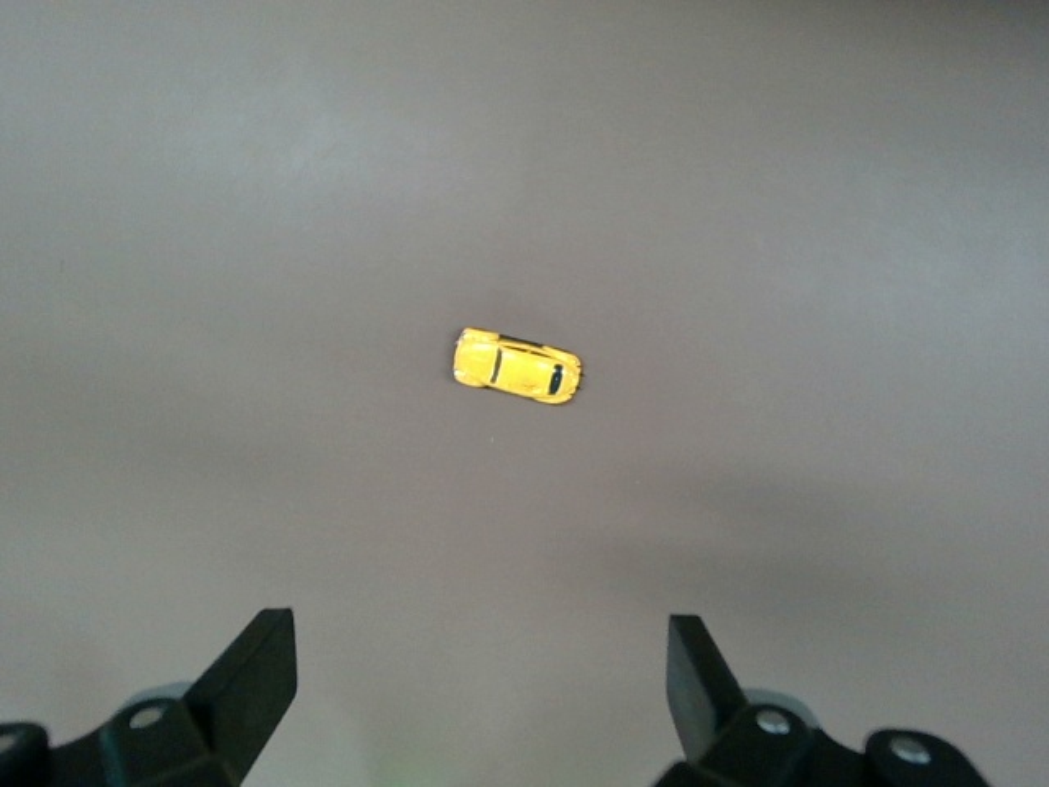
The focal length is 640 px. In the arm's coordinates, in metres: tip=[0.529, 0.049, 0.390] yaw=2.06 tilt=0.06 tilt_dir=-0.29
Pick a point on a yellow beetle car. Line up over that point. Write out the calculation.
Yellow beetle car: pixel (541, 373)
Where the gripper would land: (529, 397)
Offset right in the image ≈ 0.011 m
Offset up in the image ≈ 0.023 m
Image right, in the arm's axes = (cos(yaw), sin(yaw)) = (cos(2.06), sin(2.06)) = (-0.470, 0.883)
Image up, in the arm's axes = (-sin(yaw), cos(yaw)) = (-0.883, -0.470)
Move = offset right · image right + offset up · image up = 0.011 · (-0.470, 0.883) + 0.023 · (-0.883, -0.470) = (-0.025, -0.001) m
New position = tip + move = (0.529, 0.049) + (-0.025, -0.001) = (0.504, 0.048) m
Distance to move = √((-0.025)² + (-0.001)²) = 0.025 m
Lined up before moving (within 0.02 m)? 0.025 ≥ 0.02, so no
